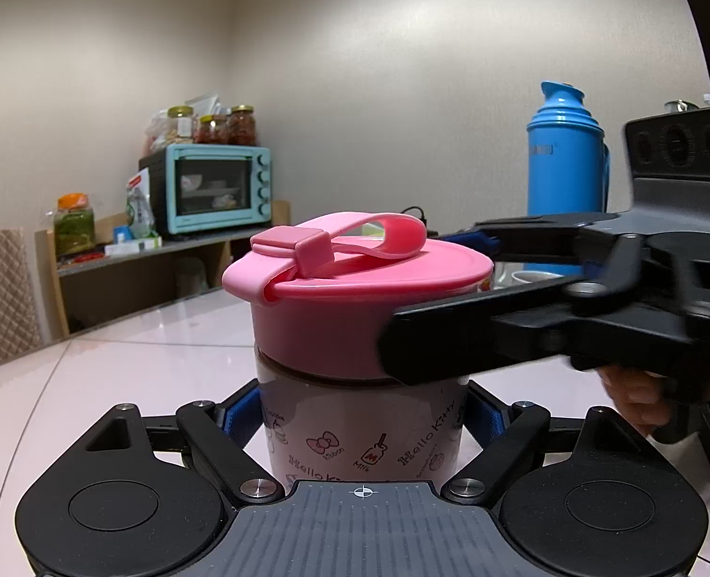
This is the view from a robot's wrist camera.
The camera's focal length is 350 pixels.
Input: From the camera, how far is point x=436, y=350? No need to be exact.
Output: I'd say 0.09 m.
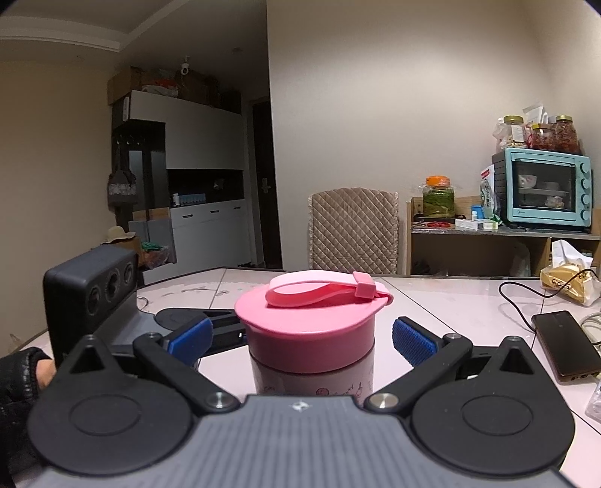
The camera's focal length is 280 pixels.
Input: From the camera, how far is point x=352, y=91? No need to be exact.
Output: I'd say 1.24 m.
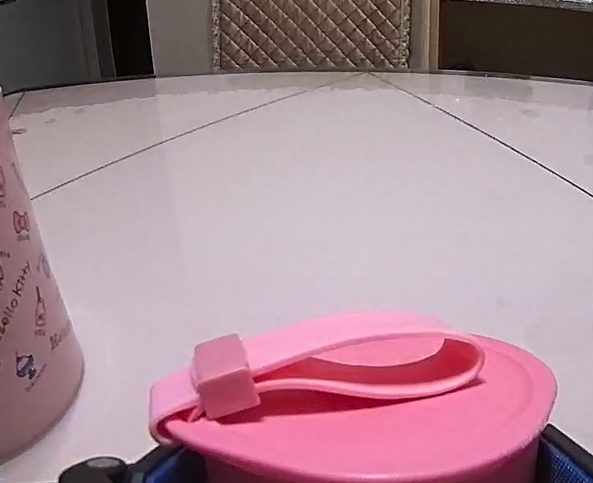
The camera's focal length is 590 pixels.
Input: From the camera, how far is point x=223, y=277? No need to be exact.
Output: I'd say 0.27 m.
